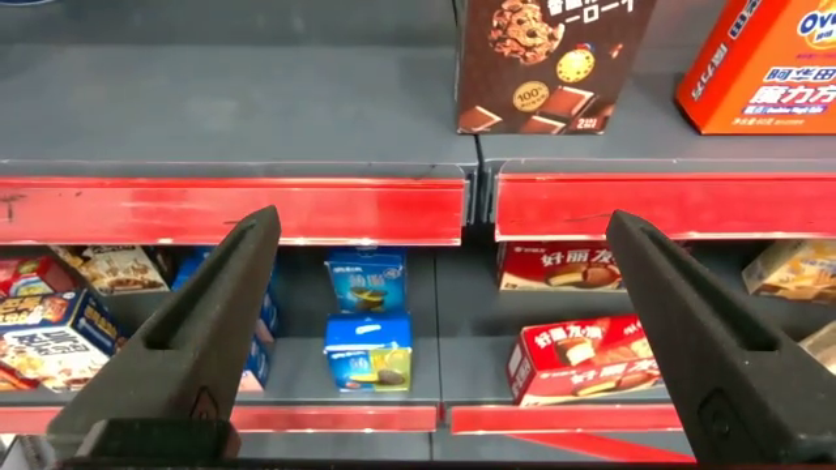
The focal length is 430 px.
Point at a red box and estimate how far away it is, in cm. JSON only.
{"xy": [584, 358], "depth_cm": 46.8}
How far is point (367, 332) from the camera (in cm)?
46.3
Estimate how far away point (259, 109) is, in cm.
26.4
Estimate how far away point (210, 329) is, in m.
0.082
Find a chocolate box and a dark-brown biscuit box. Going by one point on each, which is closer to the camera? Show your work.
Chocolate box: pixel (541, 265), depth ≈ 59.6 cm
Dark-brown biscuit box: pixel (546, 50), depth ≈ 20.8 cm
Compare the depths: 20.8 < 59.6
Answer: dark-brown biscuit box
